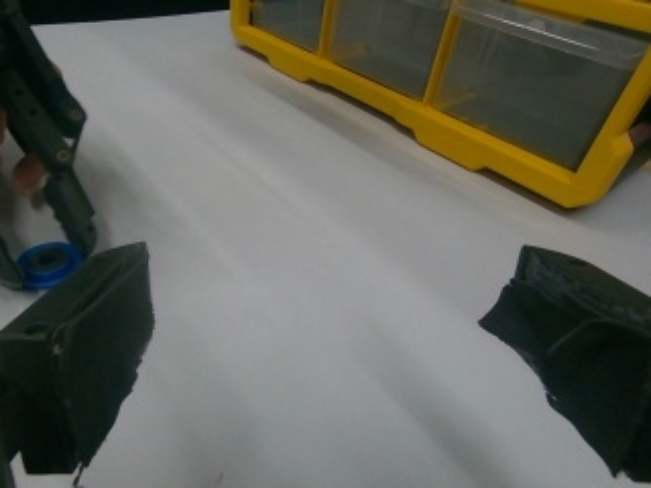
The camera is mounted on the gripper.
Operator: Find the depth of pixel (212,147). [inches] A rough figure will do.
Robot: Maybe 12in.
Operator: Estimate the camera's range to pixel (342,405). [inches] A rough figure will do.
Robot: Maybe 7in.
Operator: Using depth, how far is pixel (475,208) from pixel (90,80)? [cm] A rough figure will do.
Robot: I get 34cm.
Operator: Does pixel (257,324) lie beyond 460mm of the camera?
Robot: no
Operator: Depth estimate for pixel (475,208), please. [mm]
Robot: Maybe 292mm.
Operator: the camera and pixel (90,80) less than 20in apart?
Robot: yes
